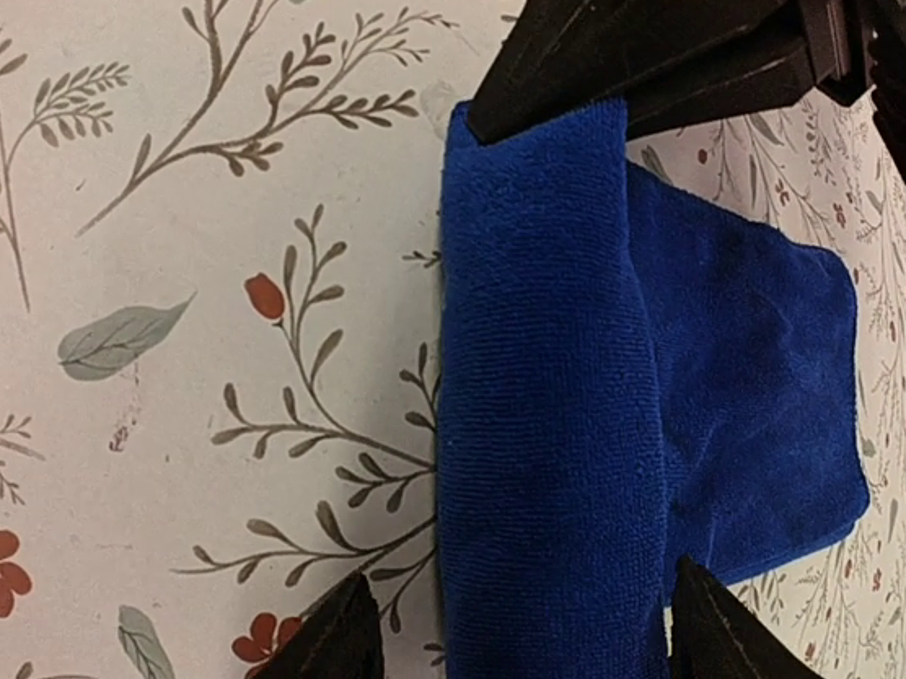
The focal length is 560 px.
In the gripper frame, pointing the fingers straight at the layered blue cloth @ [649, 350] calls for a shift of 1.0 inches to the right and 1.3 inches up.
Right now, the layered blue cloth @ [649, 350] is 2.2 inches from the gripper tips.
